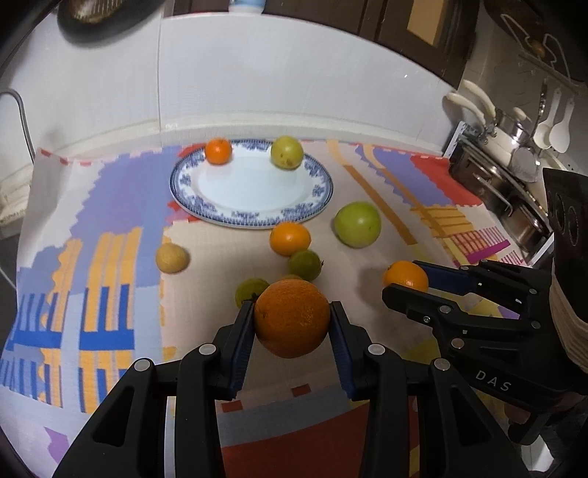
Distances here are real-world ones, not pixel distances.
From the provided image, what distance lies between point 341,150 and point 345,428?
1.428 feet

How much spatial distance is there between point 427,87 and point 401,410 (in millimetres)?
603

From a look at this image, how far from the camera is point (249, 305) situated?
0.110m

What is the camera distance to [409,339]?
6.94 inches

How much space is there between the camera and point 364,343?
0.270 feet

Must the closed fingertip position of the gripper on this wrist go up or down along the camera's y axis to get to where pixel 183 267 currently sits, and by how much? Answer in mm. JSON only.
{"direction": "up", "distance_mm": 19}

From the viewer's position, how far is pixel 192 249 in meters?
0.204

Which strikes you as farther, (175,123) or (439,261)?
(175,123)

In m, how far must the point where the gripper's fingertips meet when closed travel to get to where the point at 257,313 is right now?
0.032

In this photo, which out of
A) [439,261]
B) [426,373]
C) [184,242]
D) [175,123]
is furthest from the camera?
[175,123]

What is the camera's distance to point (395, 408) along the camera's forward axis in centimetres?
4.6

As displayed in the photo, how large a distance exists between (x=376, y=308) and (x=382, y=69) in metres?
0.442

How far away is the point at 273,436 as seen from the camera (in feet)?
0.370

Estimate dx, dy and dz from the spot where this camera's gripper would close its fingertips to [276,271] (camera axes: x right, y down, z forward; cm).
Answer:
(-1.3, -1.5, 7.4)

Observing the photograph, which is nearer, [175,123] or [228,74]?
[228,74]

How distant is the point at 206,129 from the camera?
32.3 centimetres

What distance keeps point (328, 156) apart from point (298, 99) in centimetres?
12.2

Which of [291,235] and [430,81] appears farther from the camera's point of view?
[430,81]

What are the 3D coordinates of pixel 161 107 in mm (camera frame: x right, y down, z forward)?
(-214, -235, 271)

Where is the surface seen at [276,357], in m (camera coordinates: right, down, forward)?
(-0.011, 0.079, 0.153)

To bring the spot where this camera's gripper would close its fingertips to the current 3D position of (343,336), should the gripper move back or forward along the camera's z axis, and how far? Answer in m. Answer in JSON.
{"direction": "back", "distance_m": 0.043}

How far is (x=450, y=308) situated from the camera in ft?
0.332

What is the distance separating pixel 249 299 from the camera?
15.7 cm

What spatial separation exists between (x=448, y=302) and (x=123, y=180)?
398 mm

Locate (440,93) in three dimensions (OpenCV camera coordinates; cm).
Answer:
(37.3, -39.2, 36.9)

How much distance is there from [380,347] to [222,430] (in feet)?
0.393

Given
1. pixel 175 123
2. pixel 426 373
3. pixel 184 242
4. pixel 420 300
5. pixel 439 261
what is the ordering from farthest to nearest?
1. pixel 175 123
2. pixel 439 261
3. pixel 184 242
4. pixel 420 300
5. pixel 426 373
